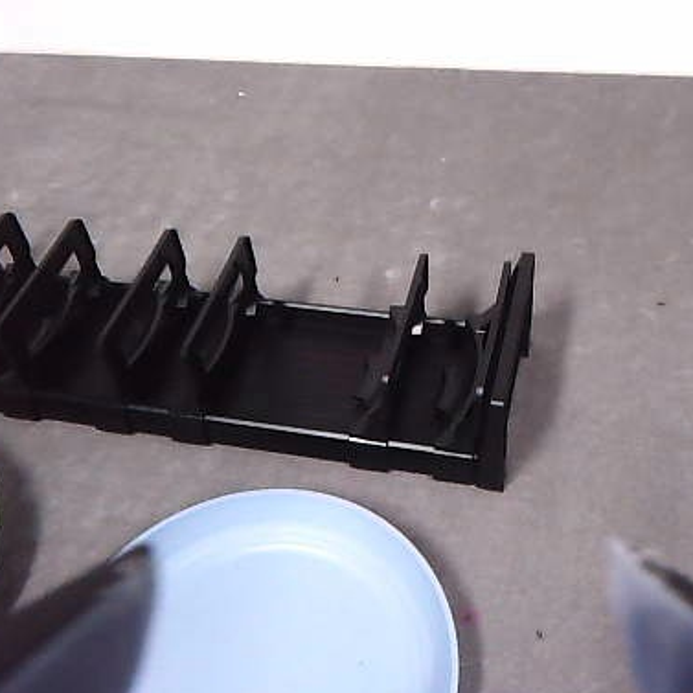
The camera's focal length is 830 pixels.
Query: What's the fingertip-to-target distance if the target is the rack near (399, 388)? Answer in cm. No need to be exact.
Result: 37 cm in a straight line.
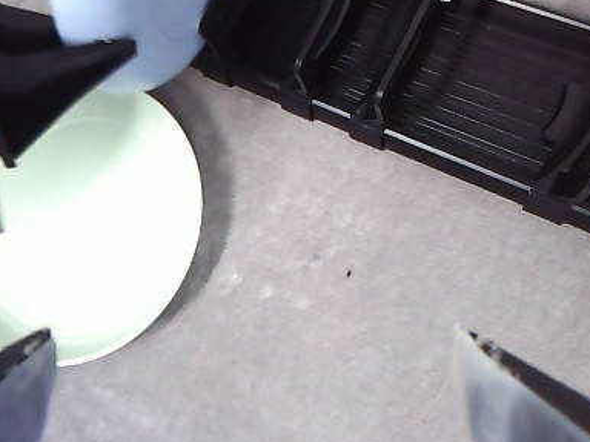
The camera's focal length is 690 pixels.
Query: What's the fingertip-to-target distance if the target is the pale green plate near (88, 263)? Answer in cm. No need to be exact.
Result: 37 cm in a straight line.
